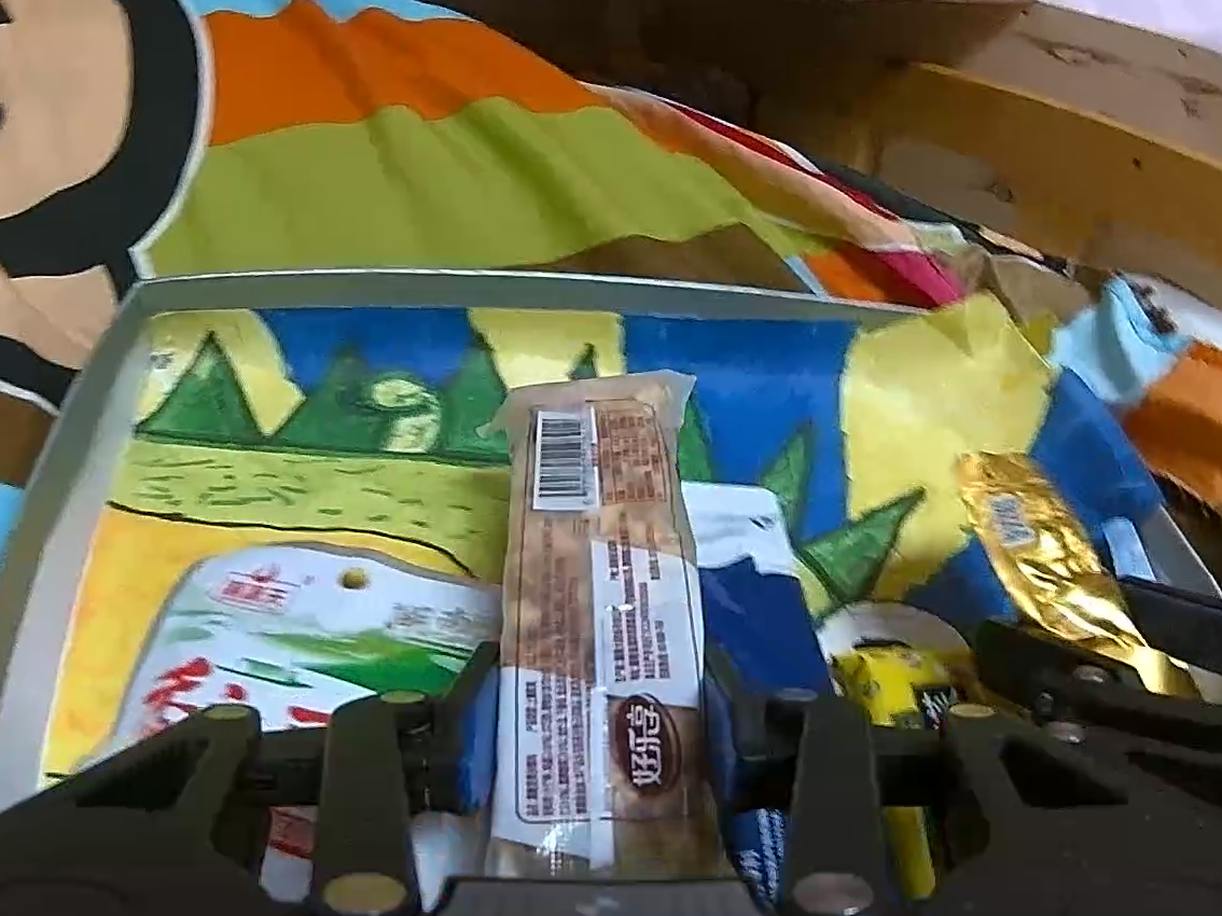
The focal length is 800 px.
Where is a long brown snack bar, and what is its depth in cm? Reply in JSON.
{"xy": [600, 584], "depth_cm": 14.9}
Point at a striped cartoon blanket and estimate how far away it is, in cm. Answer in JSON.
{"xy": [379, 153], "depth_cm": 29.7}
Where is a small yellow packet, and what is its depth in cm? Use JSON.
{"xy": [897, 681], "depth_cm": 20.0}
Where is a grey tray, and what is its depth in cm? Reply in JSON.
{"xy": [56, 455], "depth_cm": 18.7}
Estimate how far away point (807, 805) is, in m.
0.07
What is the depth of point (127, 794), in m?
0.07
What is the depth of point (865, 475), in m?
0.28
